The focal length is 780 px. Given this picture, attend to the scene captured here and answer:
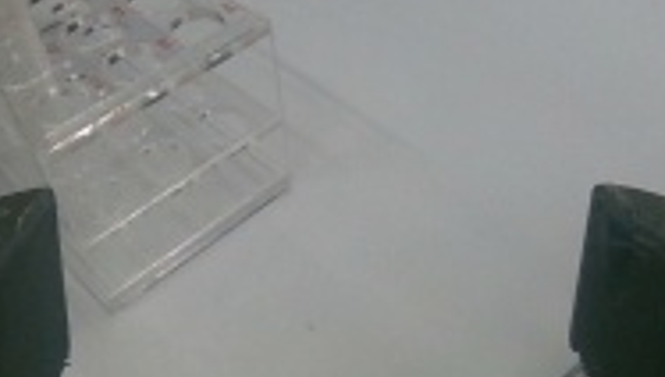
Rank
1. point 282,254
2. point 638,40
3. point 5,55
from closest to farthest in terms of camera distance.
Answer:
point 5,55 → point 282,254 → point 638,40

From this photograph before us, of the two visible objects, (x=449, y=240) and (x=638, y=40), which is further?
(x=638, y=40)

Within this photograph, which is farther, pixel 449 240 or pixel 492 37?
pixel 492 37

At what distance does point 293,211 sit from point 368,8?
0.404 feet

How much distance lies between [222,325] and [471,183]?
0.10m

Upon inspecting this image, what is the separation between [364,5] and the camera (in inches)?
14.08

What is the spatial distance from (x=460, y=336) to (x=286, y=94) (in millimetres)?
130

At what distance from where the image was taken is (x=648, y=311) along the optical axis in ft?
0.30

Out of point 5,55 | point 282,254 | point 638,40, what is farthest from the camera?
point 638,40

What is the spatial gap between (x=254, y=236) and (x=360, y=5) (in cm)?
13.9

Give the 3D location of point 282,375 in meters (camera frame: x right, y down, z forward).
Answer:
(-0.015, 0.056, 0.230)

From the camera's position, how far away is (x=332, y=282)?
25.3cm

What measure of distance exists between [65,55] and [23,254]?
0.517ft

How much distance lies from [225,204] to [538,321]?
4.43 inches

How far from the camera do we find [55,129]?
0.20 metres

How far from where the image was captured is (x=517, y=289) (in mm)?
248

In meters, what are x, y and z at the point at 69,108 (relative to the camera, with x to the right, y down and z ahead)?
(-0.074, -0.022, 0.212)

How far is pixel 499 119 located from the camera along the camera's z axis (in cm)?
30.3

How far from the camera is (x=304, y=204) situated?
277 millimetres

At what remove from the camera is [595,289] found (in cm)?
9.9

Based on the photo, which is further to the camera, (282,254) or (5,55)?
(282,254)

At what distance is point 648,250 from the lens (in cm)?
9.0

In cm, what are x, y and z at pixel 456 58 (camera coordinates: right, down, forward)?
(5.0, -5.3, 32.8)
